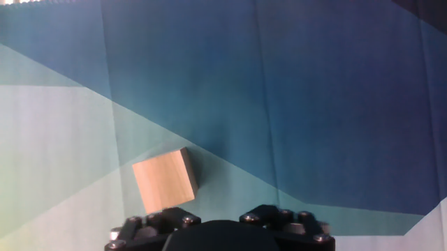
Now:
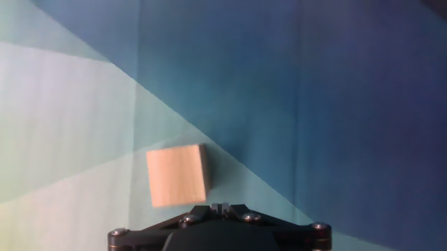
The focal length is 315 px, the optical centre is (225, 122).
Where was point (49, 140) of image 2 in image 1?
[38, 169]
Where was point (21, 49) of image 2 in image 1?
out of view
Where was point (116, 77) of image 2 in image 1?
[92, 100]
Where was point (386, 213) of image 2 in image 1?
[359, 180]
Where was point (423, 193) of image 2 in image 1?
[388, 156]
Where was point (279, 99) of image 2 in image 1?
[247, 94]
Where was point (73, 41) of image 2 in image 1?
[44, 72]
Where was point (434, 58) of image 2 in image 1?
[378, 35]
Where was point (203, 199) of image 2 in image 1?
[192, 198]
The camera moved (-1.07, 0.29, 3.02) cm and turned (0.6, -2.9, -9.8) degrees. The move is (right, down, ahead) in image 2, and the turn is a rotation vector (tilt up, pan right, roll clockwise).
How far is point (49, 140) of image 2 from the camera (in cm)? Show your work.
Match in image 1: (38, 169)
Lens distortion: small
Corrected for the turn = (38, 169) rotated by (-0.6, 2.9, 9.8) degrees = (53, 141)
Parallax in x = 53 - 49 = 4 px, too small to triangulate
Depth by eye ~ 40.1 cm
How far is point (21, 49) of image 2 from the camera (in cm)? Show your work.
Match in image 1: out of view, so can't triangulate
Depth by eye ~ 40.7 cm
